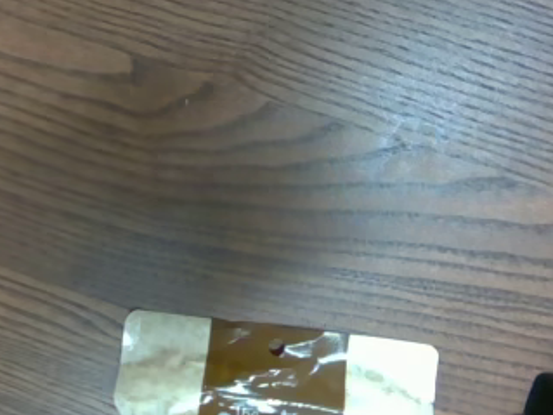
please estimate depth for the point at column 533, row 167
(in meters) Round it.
0.27

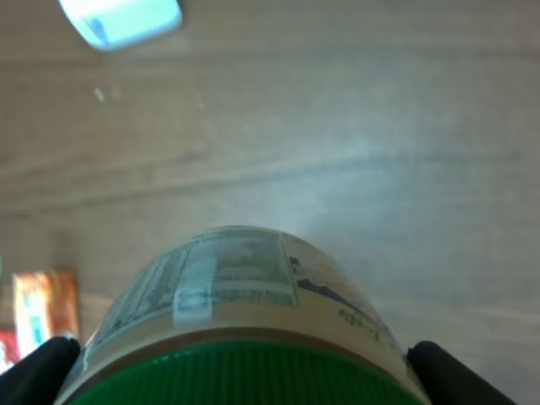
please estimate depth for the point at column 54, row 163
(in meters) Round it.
0.43

